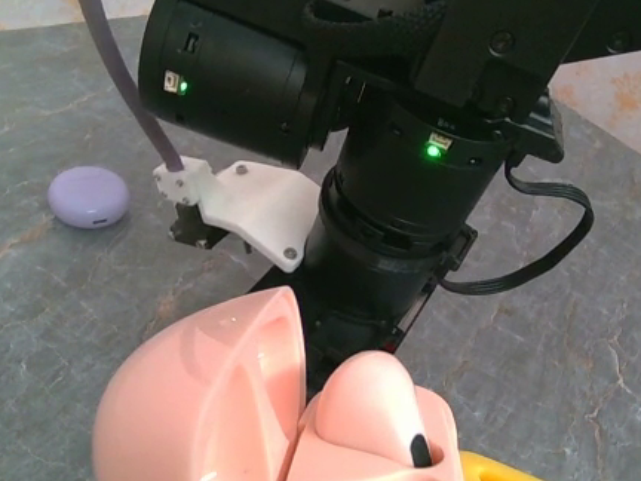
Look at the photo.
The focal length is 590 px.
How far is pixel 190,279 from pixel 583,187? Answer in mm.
401 mm or so.
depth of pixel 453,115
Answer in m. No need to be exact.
0.19 m.
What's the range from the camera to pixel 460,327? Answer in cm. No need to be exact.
Roughly 40 cm from the viewpoint.
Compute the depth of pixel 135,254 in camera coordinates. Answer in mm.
Its depth is about 384 mm.
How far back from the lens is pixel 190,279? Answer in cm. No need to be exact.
About 38 cm.
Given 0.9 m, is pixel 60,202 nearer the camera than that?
yes
